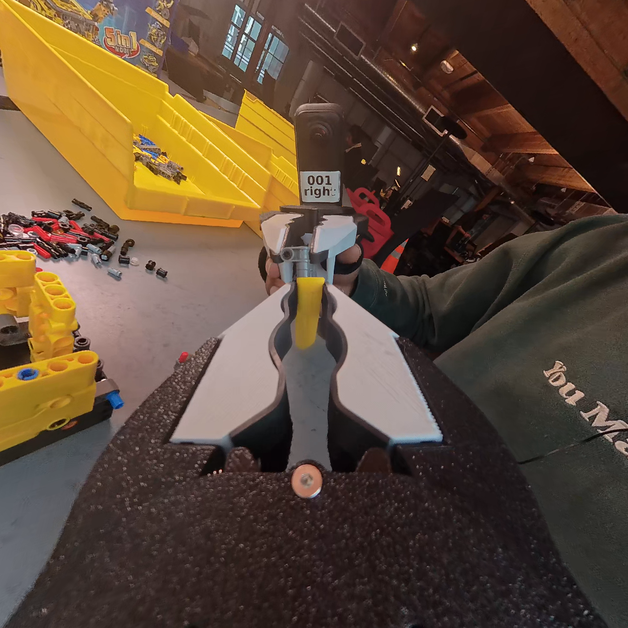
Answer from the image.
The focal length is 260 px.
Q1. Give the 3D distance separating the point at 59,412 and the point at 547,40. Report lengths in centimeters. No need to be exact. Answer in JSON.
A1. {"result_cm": 472}

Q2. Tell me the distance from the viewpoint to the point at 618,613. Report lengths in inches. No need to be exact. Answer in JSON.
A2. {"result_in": 5}

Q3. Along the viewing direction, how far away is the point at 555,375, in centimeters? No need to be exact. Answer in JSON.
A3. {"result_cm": 21}

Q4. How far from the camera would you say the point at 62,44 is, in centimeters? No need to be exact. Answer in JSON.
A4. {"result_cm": 35}

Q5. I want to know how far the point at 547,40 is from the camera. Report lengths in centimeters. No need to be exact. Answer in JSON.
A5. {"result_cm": 278}

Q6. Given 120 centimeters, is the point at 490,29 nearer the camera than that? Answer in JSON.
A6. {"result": false}

